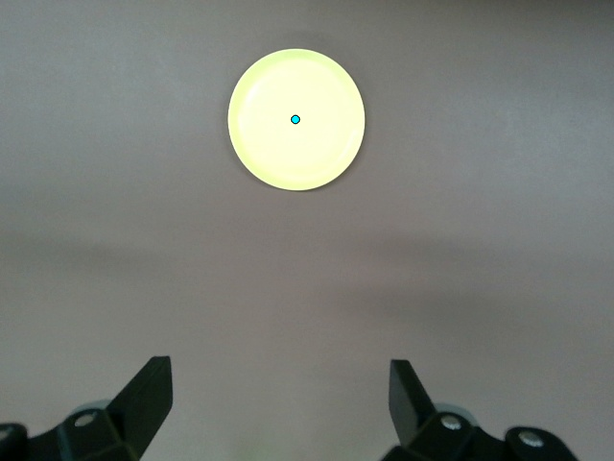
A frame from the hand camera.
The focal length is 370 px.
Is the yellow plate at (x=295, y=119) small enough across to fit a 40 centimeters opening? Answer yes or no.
Yes
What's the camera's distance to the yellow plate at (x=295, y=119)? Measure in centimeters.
51.4
